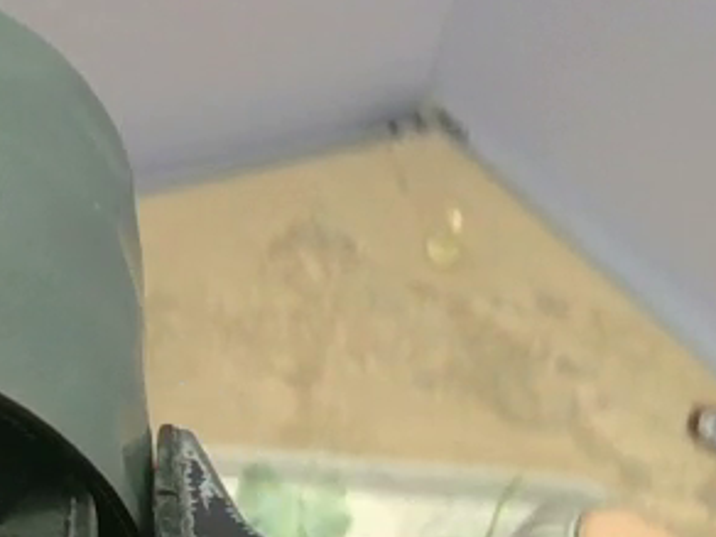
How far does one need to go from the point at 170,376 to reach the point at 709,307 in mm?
403

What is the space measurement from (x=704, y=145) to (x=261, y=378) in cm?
35.9

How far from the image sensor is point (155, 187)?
0.87 metres

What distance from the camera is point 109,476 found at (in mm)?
110

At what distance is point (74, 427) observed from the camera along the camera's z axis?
4.30 inches

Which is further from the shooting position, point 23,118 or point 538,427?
point 538,427

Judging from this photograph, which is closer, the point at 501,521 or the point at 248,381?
the point at 501,521

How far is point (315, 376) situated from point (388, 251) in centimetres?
15.7

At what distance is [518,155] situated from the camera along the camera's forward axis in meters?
0.96

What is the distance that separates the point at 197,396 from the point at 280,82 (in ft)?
1.13

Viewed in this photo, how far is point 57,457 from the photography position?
0.11m

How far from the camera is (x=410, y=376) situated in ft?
2.43

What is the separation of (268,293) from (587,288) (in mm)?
248

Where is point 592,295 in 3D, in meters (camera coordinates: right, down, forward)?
(0.170, 0.022, 0.851)

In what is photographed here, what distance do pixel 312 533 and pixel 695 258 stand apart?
38.7 cm

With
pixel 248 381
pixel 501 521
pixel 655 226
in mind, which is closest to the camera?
pixel 501 521

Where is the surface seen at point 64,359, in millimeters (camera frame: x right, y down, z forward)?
(-33, 10, 115)

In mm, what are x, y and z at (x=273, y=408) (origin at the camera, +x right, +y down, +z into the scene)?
(-56, 90, 689)

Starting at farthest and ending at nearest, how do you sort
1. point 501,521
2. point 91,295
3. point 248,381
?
point 248,381, point 501,521, point 91,295

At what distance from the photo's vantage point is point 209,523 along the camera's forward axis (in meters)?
0.10

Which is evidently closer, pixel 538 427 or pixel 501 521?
pixel 501 521

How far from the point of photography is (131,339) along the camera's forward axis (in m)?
0.14

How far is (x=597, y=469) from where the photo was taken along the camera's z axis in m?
0.71
